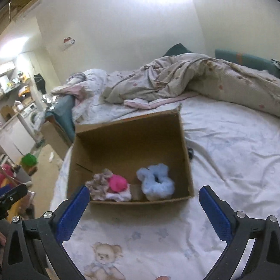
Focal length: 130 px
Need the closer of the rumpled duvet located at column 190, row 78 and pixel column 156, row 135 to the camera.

Pixel column 156, row 135

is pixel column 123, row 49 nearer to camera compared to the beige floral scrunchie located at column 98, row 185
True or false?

False

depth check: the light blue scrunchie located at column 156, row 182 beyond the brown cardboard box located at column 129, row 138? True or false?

False

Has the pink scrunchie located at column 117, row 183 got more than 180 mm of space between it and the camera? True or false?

True

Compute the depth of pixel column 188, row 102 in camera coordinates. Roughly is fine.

66 cm

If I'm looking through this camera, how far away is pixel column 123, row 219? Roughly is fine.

28 cm

